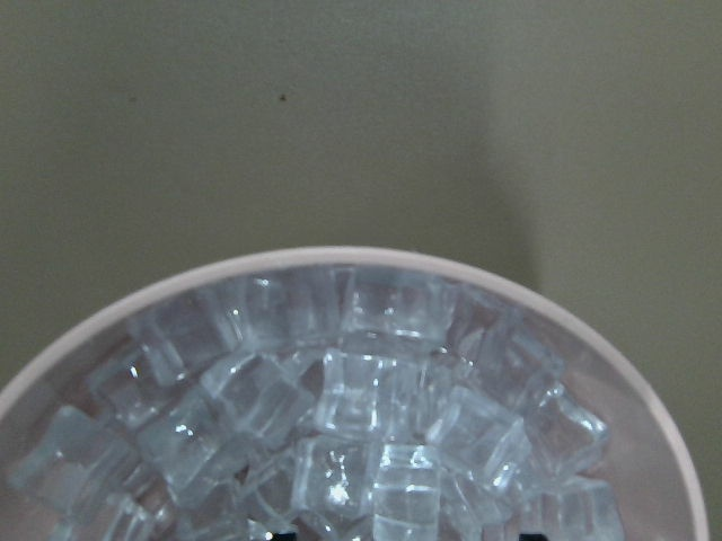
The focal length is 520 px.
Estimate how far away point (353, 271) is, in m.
0.145
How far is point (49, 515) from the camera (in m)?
0.141
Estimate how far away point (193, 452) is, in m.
0.153
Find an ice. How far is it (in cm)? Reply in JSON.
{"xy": [407, 490], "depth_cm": 16.2}
